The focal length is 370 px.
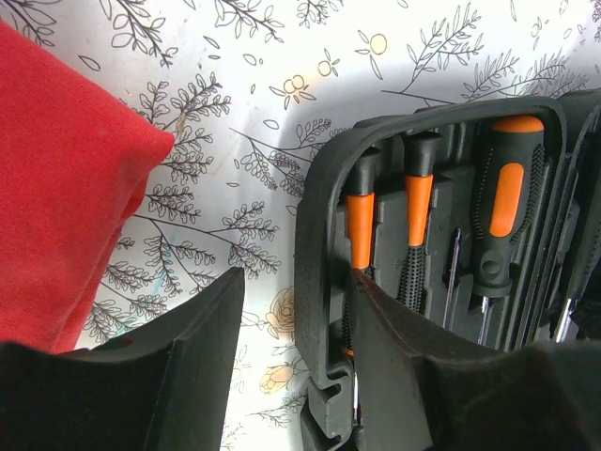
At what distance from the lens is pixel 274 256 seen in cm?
15.9

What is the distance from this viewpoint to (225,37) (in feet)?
0.395

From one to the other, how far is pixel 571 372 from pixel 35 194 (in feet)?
0.342

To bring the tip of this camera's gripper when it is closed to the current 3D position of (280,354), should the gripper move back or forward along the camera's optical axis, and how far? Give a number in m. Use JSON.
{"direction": "forward", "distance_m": 0.030}

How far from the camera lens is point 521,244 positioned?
0.197 m

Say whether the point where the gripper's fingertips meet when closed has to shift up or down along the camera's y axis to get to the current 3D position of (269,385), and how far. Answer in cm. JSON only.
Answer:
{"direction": "down", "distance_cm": 5.9}

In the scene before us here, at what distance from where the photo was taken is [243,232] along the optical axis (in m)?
0.147

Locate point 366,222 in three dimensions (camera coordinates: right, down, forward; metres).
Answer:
(0.024, -0.003, 0.140)

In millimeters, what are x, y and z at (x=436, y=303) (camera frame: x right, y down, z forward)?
(67, 37, 184)

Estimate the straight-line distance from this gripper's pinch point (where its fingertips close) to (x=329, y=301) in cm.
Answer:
1.8

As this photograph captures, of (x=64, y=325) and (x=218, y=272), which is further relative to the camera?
(x=218, y=272)

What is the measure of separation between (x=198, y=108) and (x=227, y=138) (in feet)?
0.047

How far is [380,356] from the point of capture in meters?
0.090

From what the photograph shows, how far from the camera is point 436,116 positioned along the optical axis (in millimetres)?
132

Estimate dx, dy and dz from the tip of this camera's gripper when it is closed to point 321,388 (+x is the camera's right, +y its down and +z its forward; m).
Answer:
(0.012, 0.049, 0.007)

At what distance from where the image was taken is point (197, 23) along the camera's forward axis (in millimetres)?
115

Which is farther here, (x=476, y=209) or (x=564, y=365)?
(x=476, y=209)

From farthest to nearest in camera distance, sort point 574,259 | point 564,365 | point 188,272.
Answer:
point 574,259
point 188,272
point 564,365

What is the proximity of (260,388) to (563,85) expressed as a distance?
0.808 feet

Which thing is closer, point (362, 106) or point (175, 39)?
point (175, 39)

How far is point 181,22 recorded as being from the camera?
0.113 meters

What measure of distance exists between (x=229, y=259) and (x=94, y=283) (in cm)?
5.0

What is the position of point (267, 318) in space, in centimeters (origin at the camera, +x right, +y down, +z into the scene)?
(-1.7, 4.1, 16.8)

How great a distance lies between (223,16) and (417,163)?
0.088 m

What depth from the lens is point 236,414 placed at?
178 mm

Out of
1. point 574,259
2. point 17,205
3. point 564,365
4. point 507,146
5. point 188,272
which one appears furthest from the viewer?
point 574,259

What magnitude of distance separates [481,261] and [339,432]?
111 millimetres
